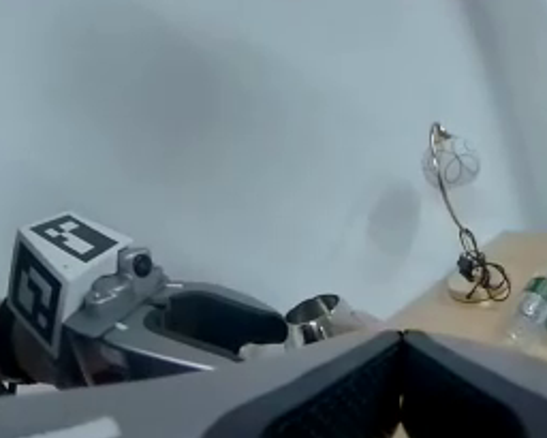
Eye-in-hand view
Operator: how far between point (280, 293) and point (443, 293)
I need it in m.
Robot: approx 0.383 meters
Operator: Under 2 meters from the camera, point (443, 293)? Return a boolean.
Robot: True
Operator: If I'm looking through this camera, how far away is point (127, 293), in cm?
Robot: Looks like 24.8 centimeters.
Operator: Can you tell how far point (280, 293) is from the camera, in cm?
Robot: About 64.7 centimeters.
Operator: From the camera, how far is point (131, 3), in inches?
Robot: I'd say 22.2 inches.
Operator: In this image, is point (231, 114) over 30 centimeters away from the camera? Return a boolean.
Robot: True
